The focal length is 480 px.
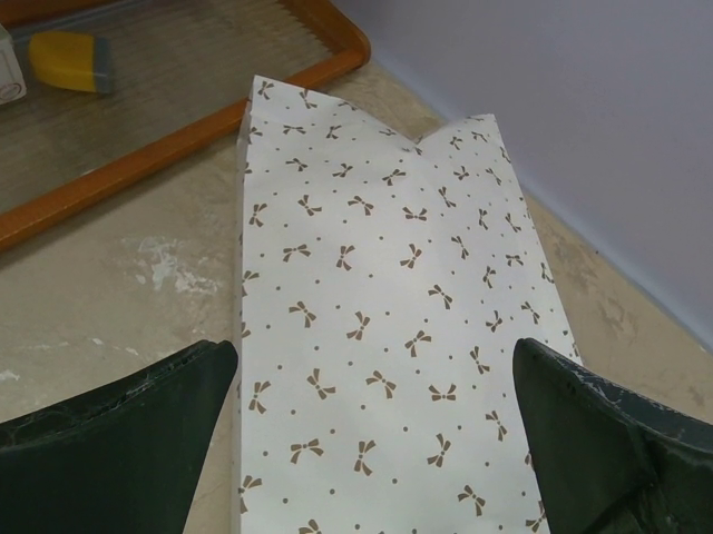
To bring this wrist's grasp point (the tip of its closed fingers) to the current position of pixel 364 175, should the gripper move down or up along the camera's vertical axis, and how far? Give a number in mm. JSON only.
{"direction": "up", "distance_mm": 90}

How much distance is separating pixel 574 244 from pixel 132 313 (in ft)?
1.491

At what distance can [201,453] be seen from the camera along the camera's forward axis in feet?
0.432

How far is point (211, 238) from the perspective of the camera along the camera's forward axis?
1.298 ft

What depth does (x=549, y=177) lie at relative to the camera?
0.547 metres

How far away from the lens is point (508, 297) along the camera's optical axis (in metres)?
0.336

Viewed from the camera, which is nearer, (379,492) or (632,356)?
(379,492)

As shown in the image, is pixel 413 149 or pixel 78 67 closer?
pixel 413 149

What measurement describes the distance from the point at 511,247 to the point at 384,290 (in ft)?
0.401

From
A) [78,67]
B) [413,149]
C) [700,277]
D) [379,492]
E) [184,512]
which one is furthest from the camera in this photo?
[700,277]

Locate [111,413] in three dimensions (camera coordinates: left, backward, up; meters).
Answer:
(0.045, -0.091, -0.027)

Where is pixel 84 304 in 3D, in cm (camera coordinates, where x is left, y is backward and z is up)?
(18.7, -34.3, -2.6)

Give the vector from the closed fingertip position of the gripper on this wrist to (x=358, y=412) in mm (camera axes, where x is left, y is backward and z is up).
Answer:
(3, -121, -56)

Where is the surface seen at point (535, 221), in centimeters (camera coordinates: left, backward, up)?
(-20.4, -53.1, 5.1)

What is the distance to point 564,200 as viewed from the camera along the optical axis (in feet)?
1.812

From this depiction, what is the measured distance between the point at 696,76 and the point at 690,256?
20.0 cm

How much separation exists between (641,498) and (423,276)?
0.243m

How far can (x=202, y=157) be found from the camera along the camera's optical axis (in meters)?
0.427

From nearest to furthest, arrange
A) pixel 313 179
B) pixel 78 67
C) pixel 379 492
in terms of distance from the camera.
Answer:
pixel 379 492 → pixel 313 179 → pixel 78 67

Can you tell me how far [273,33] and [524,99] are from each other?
0.919ft

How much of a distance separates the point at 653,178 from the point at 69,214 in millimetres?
525

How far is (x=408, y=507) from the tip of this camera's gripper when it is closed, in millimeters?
159

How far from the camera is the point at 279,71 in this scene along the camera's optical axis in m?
0.504

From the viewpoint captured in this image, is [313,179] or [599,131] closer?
[313,179]

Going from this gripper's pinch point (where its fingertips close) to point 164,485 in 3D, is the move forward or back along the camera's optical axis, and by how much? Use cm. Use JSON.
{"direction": "back", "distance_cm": 3.8}

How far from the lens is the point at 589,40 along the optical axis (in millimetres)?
427

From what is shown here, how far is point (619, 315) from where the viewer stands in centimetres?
51.0
